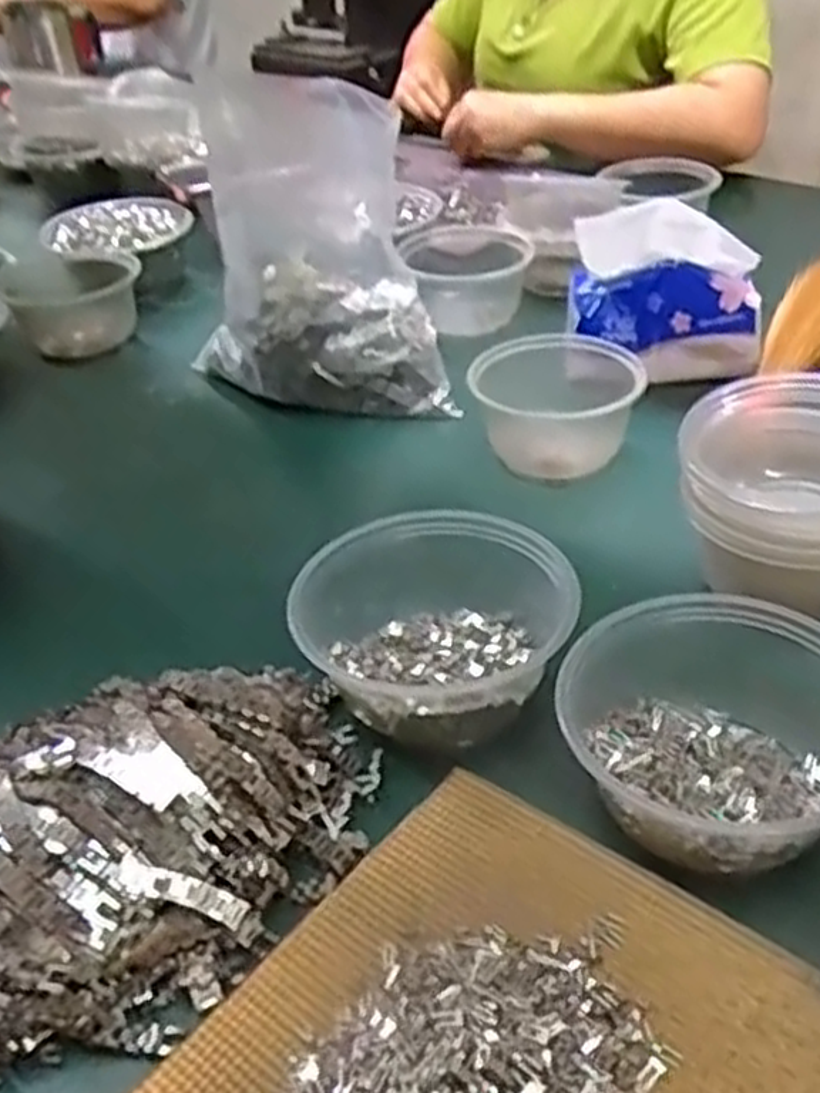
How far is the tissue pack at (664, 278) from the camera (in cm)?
75.4
